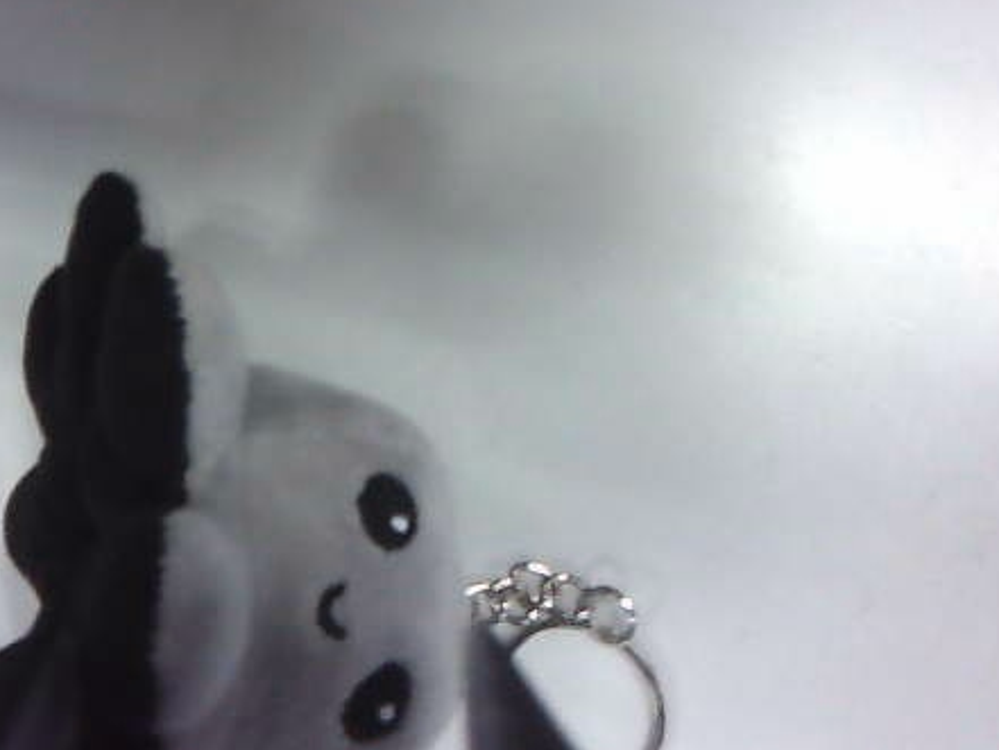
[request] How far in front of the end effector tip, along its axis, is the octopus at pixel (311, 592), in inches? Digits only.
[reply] 0.5
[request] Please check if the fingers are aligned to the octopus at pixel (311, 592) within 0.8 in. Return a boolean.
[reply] True
